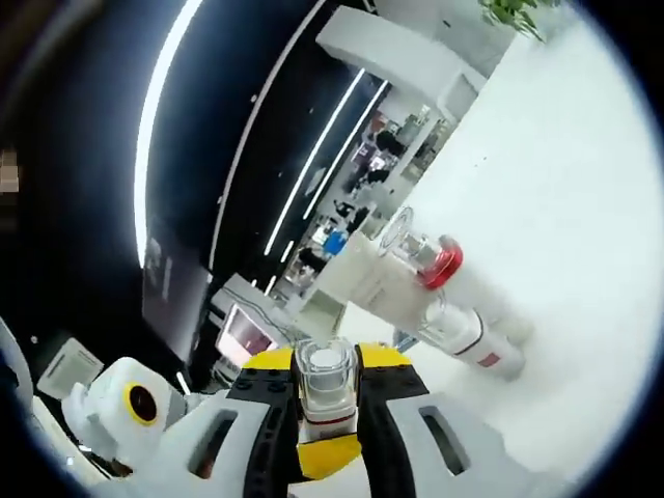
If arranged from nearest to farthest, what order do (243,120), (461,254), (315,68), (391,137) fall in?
(461,254) → (243,120) → (315,68) → (391,137)

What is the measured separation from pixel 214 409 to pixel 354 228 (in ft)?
9.137

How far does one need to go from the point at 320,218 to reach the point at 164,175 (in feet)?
13.589

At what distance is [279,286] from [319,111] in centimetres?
419.8

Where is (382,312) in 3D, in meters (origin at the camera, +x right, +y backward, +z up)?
(0.045, -0.176, -0.053)

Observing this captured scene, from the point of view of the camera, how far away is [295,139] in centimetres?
364.2

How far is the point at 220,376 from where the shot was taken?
1.092 m

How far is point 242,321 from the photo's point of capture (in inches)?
28.19

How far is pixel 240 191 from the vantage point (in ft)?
11.119

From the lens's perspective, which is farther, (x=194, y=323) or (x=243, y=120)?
(x=243, y=120)

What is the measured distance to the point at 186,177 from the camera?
218.8cm

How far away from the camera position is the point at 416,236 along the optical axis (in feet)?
0.461

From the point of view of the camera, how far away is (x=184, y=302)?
645 millimetres

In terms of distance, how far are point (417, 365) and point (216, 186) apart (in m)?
3.211

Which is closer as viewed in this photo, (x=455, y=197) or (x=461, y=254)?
(x=461, y=254)

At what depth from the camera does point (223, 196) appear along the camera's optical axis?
9.790 ft

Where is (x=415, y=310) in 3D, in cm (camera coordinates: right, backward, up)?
(7.1, -16.4, -5.0)

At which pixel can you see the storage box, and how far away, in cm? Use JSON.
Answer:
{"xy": [358, 275], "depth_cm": 17.0}
